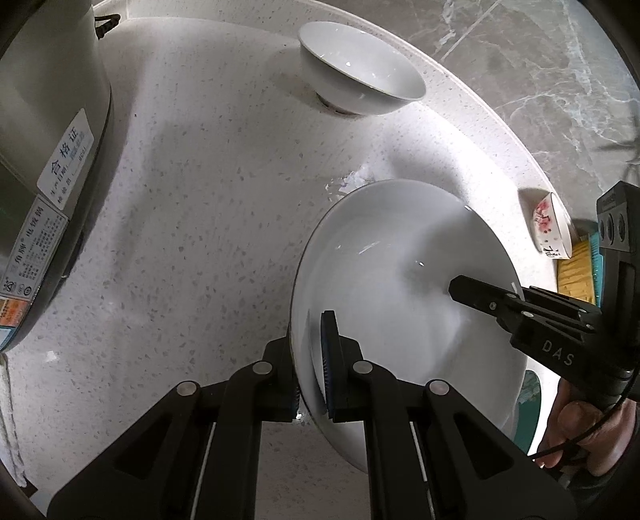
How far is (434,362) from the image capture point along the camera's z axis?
151 millimetres

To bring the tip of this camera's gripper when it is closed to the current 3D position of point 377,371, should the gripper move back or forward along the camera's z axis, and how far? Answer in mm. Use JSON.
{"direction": "back", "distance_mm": 56}

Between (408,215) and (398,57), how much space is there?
17.1 centimetres

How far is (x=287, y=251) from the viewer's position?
18.3 centimetres

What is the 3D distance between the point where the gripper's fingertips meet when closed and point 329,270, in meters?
0.029

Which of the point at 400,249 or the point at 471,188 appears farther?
the point at 471,188

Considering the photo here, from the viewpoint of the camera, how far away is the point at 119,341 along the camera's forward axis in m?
0.132

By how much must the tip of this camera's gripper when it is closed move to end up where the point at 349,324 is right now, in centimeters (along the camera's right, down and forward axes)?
(2.1, 0.6, 1.3)

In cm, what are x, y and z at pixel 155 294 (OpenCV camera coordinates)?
(-11.4, 2.7, 14.9)

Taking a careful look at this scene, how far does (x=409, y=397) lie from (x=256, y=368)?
0.172 ft

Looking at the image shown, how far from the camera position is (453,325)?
0.162m

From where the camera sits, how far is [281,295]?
0.175 meters

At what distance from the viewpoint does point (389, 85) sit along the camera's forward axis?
0.195 meters

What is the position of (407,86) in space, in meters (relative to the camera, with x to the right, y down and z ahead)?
(0.094, -0.173, 0.195)

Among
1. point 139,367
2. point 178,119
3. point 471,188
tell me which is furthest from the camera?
point 471,188

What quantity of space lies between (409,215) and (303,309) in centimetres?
9.9

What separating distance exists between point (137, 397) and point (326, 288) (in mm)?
165

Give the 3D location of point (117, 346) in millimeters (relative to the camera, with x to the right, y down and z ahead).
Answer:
(-147, 67, 131)

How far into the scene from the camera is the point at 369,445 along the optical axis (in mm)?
50

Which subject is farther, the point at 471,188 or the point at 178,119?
the point at 471,188

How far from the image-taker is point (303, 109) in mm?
216

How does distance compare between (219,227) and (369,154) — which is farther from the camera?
(369,154)

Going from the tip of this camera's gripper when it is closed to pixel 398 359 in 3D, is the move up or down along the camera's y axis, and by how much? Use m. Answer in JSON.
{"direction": "down", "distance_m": 0.035}

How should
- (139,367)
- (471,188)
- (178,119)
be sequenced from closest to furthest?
(139,367), (178,119), (471,188)

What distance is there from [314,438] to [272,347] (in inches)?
4.97

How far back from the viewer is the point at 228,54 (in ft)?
0.678

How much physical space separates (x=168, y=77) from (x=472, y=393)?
40.9 cm
